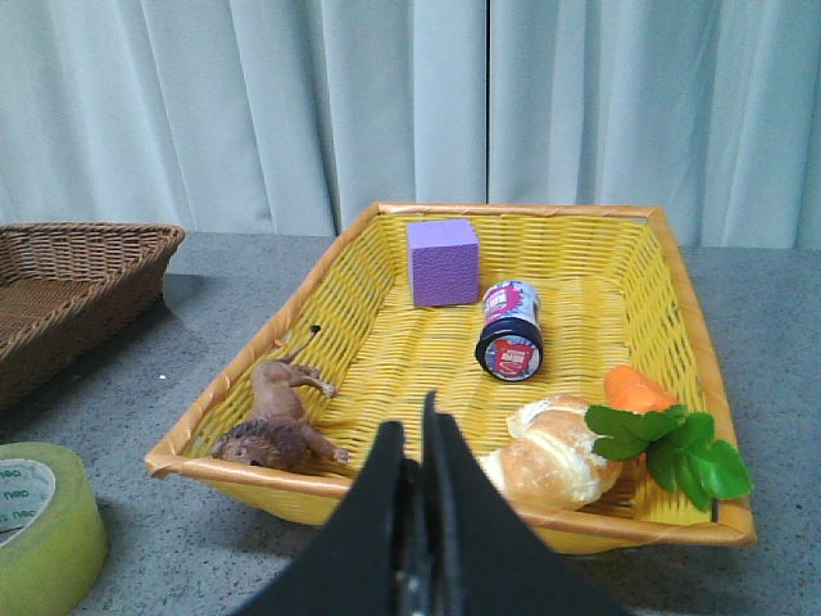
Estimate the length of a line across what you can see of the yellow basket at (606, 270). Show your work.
Real size ≈ 33.2 cm
Endpoints: (205, 391), (695, 296)
Size in the image = sqrt((695 - 205)^2 + (391 - 296)^2) = 499 px
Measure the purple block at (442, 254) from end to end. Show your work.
Real size ≈ 7.8 cm
Endpoints: (442, 221), (444, 304)
Size in the image = sqrt((444 - 442)^2 + (304 - 221)^2) = 83 px
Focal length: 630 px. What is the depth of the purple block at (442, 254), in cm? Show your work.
Depth = focal length * real size / size in the image = 630 * 7.8 / 83 = 59.2 cm
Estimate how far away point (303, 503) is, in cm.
32.1
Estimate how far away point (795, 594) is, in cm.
31.0
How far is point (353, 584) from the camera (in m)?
0.07
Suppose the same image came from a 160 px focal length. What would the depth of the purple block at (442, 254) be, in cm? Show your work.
Depth = focal length * real size / size in the image = 160 * 7.8 / 83 = 15.0 cm
